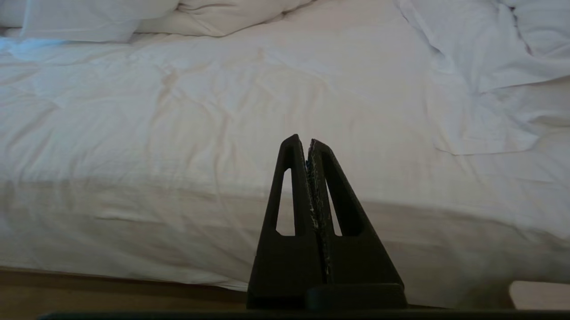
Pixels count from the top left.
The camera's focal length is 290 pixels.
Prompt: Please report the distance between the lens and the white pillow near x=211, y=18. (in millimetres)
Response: 678 mm

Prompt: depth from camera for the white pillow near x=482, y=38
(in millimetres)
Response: 443 mm

